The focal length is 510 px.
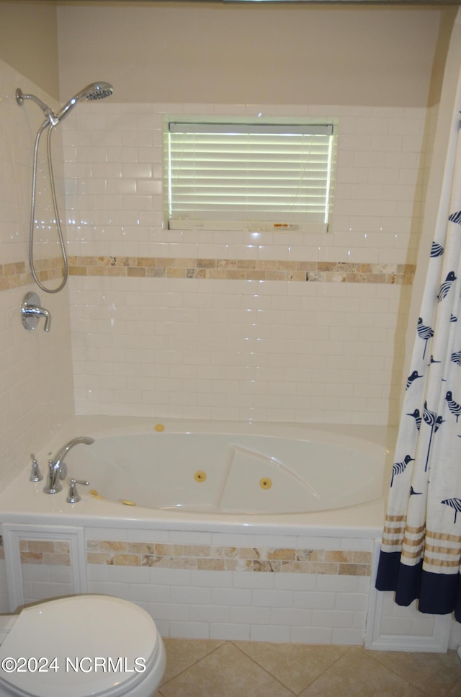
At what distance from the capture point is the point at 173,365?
2814 mm

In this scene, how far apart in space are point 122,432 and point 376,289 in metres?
1.51

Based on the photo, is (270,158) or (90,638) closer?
(90,638)

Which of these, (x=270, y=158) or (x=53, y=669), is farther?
(x=270, y=158)

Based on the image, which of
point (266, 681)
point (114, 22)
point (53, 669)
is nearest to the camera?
point (53, 669)

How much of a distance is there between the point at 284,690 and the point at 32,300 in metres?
1.83

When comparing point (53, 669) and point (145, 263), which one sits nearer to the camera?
point (53, 669)

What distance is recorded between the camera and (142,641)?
4.62 ft

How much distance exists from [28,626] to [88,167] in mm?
2080

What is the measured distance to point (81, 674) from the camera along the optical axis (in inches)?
51.3

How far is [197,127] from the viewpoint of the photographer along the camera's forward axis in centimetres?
263

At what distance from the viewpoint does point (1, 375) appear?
2.00 m

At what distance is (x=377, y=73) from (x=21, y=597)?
2.80 metres

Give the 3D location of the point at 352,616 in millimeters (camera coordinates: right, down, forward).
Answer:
(474, 1040, 1994)

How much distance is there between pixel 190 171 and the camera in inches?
106

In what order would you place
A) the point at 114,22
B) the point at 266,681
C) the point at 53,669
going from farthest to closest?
the point at 114,22
the point at 266,681
the point at 53,669

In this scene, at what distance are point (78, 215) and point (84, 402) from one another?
1017 mm

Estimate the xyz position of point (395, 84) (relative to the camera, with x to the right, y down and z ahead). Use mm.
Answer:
(799, -1279, 2492)

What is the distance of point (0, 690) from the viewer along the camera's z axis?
1311 millimetres

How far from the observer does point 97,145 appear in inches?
102

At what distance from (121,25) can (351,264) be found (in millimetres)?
1620

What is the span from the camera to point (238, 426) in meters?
2.74

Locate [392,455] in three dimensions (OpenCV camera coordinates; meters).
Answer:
(0.78, 0.51, 2.48)
